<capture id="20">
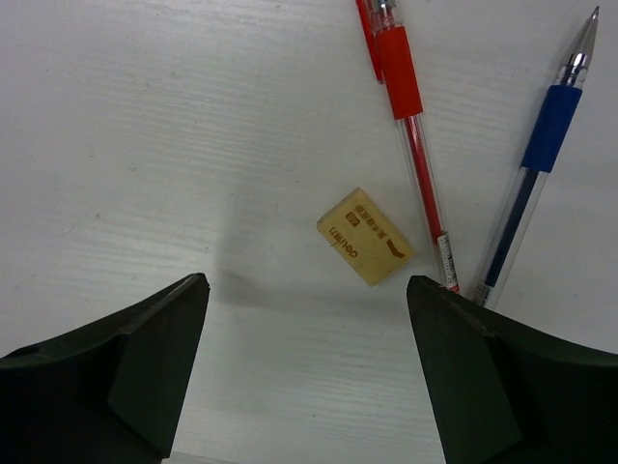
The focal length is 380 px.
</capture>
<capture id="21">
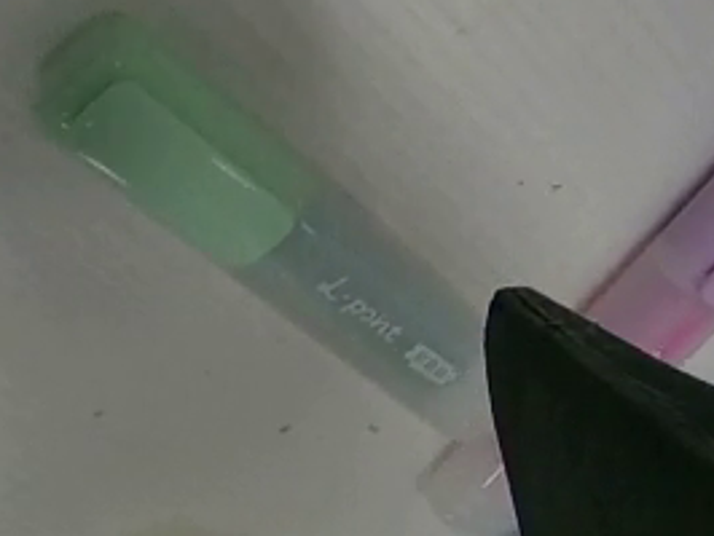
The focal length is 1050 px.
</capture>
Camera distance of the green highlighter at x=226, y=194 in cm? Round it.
about 17 cm
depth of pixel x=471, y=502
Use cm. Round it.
about 25 cm
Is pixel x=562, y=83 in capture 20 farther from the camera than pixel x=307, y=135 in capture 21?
no
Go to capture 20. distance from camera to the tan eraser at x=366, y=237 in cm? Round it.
about 14 cm
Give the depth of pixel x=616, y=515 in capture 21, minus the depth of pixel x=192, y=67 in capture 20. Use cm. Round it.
-3 cm
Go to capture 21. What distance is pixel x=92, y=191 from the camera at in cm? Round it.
about 18 cm
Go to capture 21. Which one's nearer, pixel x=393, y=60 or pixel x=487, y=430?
pixel x=393, y=60
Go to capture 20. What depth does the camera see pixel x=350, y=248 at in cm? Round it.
about 14 cm
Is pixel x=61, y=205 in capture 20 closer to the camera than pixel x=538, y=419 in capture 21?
no
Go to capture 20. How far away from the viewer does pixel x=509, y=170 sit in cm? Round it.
about 14 cm
